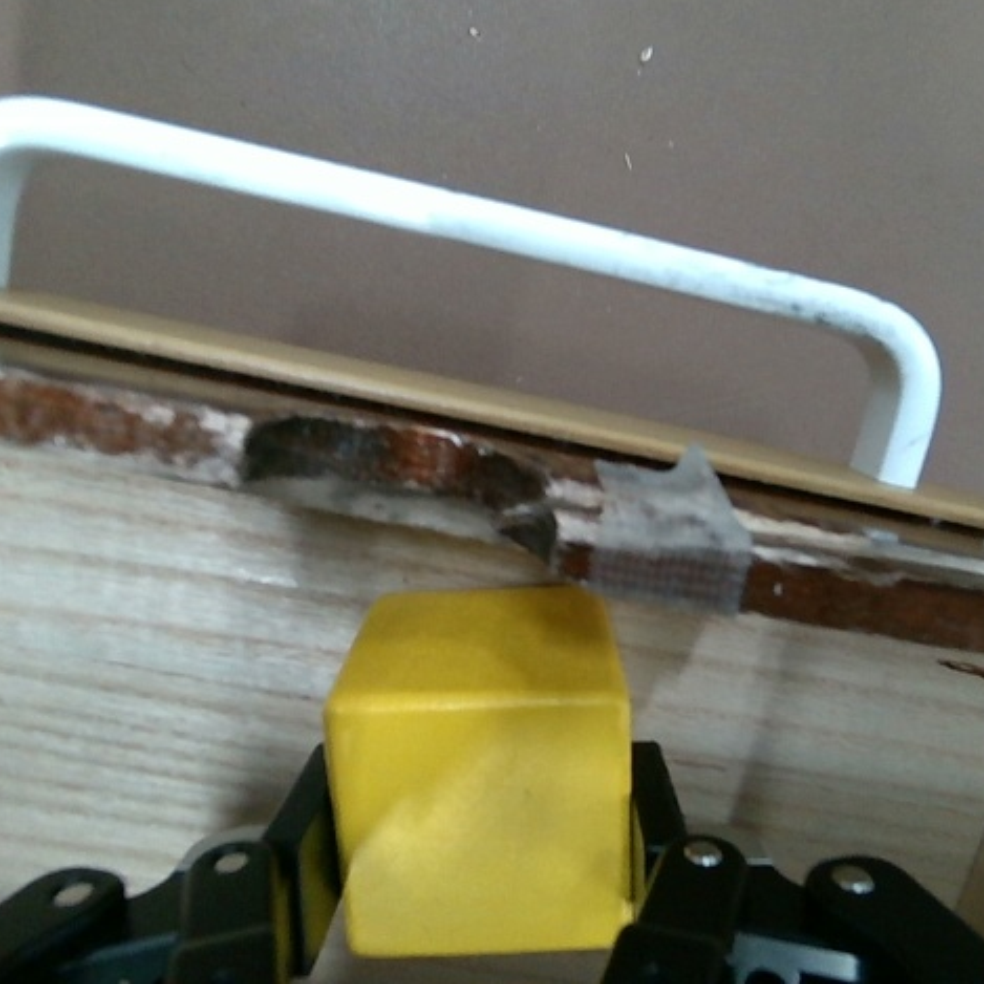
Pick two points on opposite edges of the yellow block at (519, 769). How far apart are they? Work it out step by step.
Actual size ≈ 4.9 cm
Endpoints: (329, 777), (627, 766)
Apparent size = √((627 − 329)² + (777 − 766)²) = 298 px
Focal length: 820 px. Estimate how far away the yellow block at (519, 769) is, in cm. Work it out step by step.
Depth = focal length × actual size / apparent size = 820 × 4.9 / 298 = 13.5 cm
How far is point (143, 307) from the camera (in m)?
0.265
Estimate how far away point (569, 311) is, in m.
0.275
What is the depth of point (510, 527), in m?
0.108
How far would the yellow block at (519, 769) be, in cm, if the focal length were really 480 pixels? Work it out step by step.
Depth = focal length × actual size / apparent size = 480 × 4.9 / 298 = 7.9 cm
